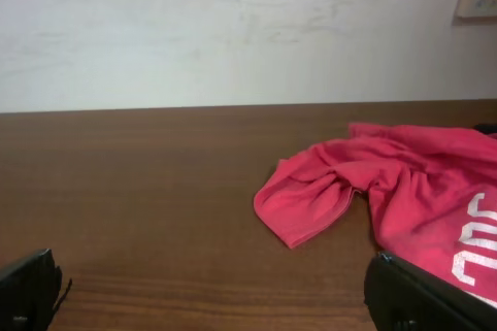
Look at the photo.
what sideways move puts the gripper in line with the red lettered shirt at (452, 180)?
It's 23.7 centimeters right.

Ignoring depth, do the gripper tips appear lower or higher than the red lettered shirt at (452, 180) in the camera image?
In the camera image, the gripper tips appear lower than the red lettered shirt at (452, 180).

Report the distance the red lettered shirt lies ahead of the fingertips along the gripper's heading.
That'd be 21.5 centimeters.

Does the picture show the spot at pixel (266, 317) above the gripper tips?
No.

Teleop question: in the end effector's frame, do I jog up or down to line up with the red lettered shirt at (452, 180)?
Move the gripper down.

